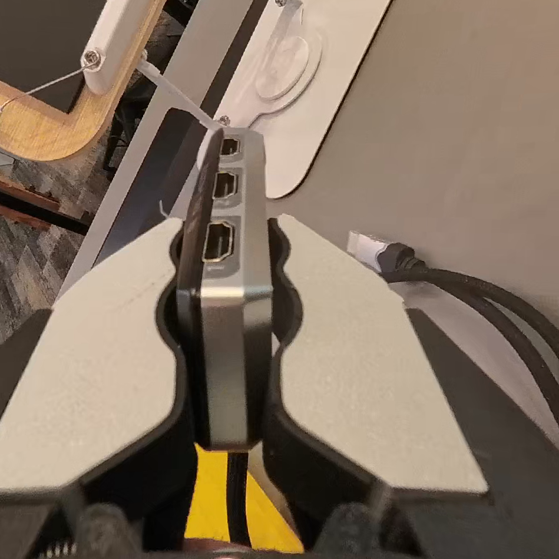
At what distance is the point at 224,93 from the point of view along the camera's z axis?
19.84 inches

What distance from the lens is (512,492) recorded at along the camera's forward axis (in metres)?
0.07

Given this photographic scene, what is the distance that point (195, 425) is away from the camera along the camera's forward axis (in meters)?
0.09

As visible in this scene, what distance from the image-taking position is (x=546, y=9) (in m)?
0.29

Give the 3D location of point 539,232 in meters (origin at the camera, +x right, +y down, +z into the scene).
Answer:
(0.132, -0.025, 0.262)

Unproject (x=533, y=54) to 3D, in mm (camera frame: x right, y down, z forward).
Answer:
(145, -133, 291)

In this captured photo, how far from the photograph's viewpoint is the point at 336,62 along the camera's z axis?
396 mm

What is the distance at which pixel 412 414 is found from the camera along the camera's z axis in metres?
0.07

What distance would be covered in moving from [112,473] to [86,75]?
0.29 meters

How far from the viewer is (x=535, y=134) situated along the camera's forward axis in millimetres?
277

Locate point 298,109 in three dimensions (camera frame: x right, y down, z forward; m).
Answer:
(0.012, -0.148, 0.410)

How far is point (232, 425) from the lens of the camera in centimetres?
9.3

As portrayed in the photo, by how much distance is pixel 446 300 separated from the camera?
284mm
